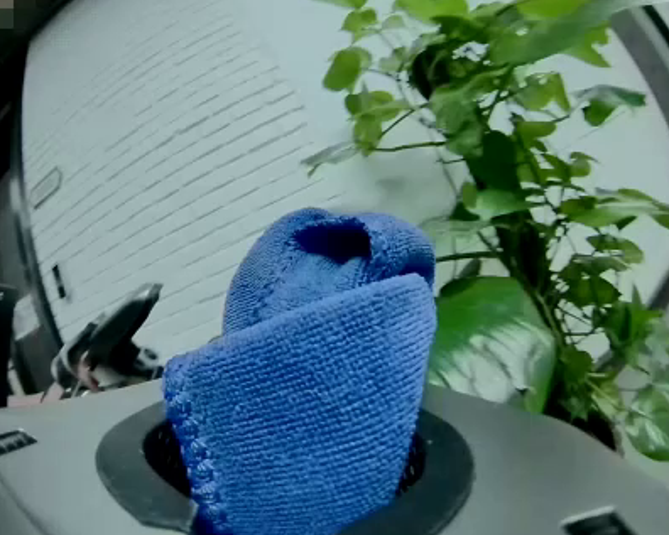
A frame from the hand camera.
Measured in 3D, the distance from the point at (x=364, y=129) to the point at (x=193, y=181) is 59.3 centimeters.
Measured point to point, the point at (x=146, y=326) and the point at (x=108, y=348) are 83.1 centimeters apart.
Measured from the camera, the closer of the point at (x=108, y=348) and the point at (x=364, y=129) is the point at (x=108, y=348).
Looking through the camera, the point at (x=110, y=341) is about 16.0 centimeters away.
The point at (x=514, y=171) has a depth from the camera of 32.2 centimeters.
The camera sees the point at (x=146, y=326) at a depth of 79.5 centimeters.
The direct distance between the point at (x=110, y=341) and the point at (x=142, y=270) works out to 80.3 centimeters.
